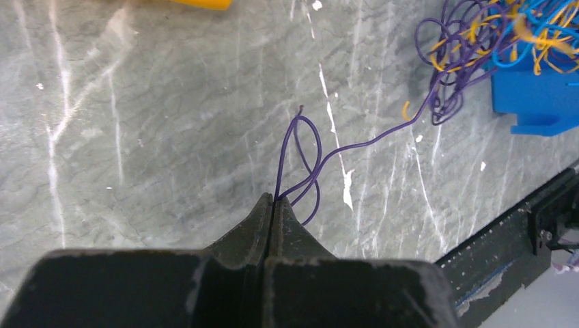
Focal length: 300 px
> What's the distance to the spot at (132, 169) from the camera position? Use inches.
I'd estimate 6.4 in.
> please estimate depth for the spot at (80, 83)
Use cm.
Somewhere near 14.6 cm.
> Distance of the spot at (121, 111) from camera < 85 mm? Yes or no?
no
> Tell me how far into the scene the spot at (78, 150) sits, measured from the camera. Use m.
Around 0.151 m.
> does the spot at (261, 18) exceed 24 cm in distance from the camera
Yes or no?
no
